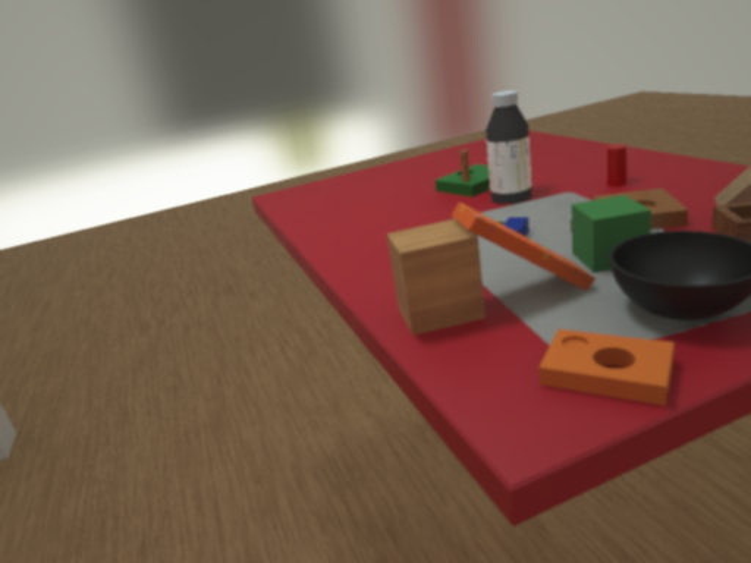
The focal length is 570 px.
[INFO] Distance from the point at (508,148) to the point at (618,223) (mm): 232 mm
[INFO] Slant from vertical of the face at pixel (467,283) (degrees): 0°
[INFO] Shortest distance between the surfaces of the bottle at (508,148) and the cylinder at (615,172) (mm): 94 mm
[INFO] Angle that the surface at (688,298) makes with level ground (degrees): 74°
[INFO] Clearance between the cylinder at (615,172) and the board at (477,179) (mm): 131 mm
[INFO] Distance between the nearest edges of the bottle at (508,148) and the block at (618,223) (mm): 178 mm
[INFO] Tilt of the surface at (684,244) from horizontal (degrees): 75°
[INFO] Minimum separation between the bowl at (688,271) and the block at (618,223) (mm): 29 mm
